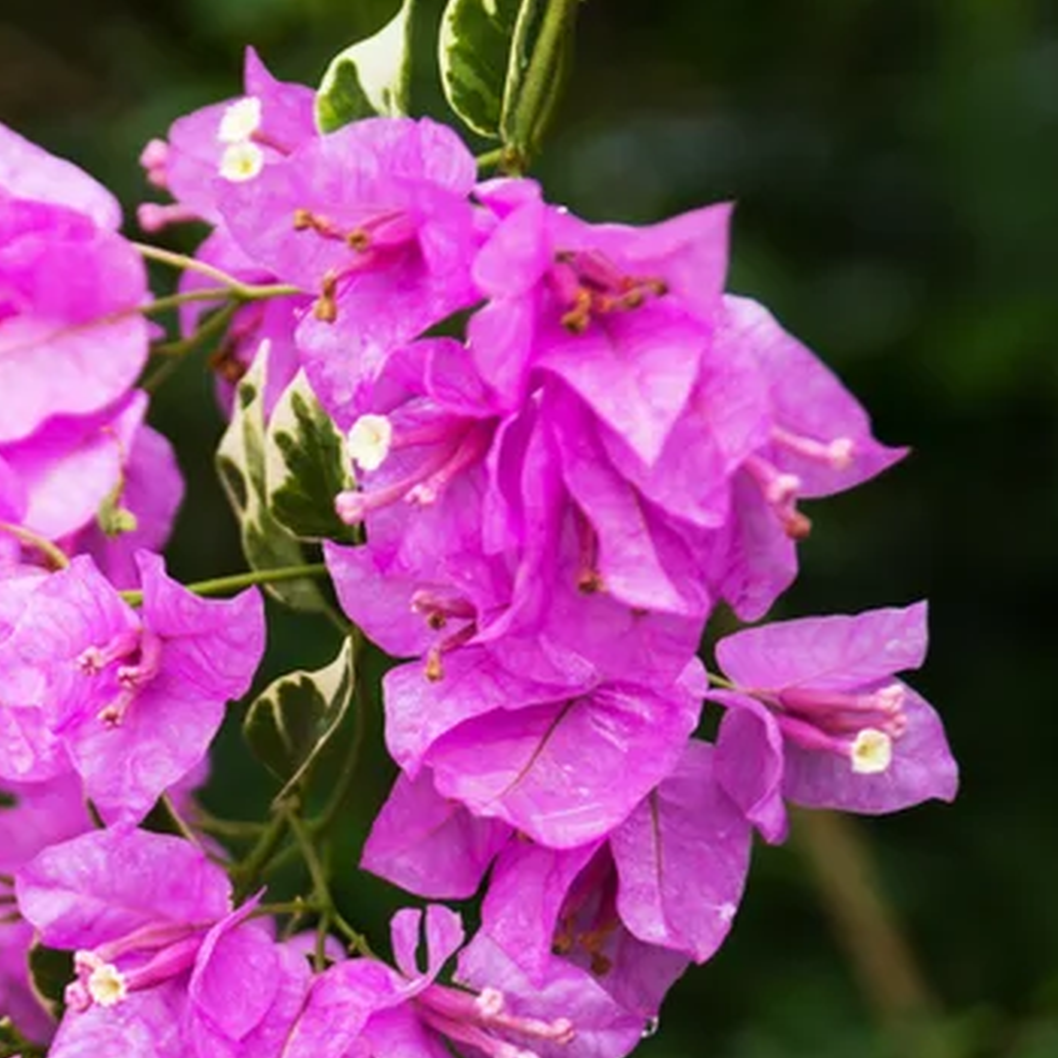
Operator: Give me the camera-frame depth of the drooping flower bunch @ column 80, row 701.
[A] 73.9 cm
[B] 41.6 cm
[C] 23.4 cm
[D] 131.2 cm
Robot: B
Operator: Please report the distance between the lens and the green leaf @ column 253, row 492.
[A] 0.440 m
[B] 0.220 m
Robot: A
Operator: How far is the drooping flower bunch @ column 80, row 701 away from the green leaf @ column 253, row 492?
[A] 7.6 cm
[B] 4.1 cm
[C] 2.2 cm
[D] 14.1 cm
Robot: B
